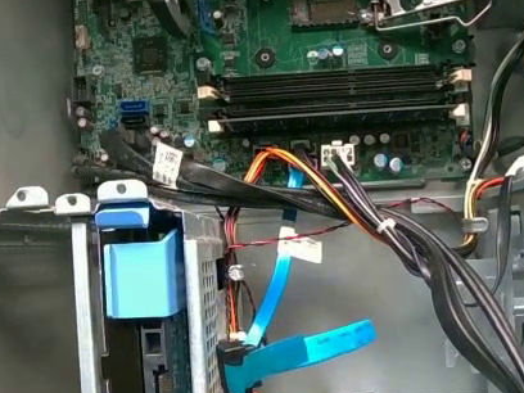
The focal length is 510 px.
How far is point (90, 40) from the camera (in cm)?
31.7
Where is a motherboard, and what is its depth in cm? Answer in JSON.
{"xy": [258, 50], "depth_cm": 31.3}
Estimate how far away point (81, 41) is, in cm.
31.4
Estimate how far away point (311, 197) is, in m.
0.26
